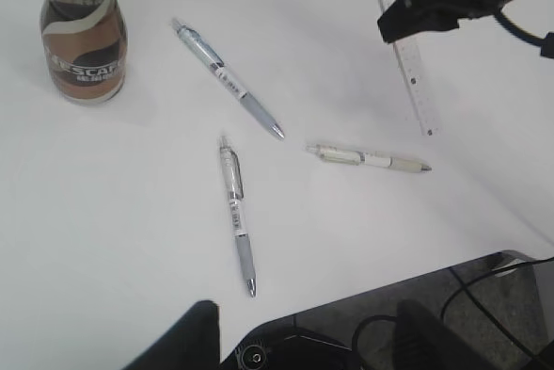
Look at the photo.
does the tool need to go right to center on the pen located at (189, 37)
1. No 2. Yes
1. No
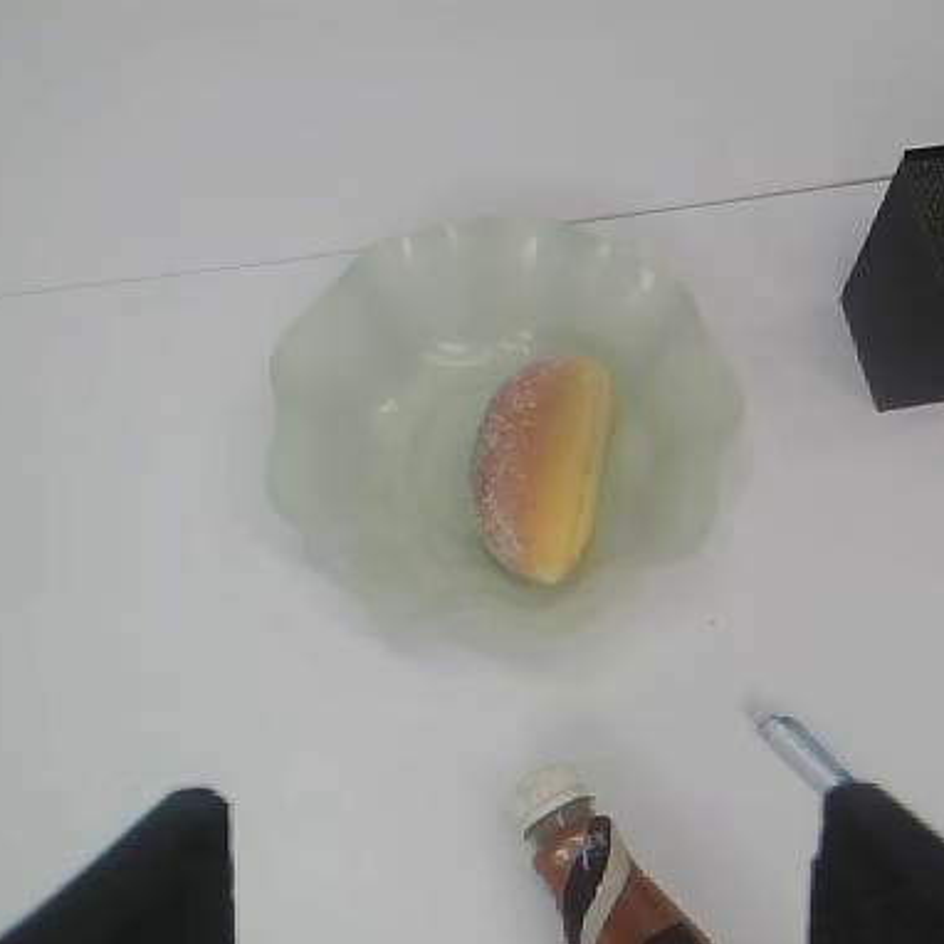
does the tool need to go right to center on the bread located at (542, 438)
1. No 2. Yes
2. Yes
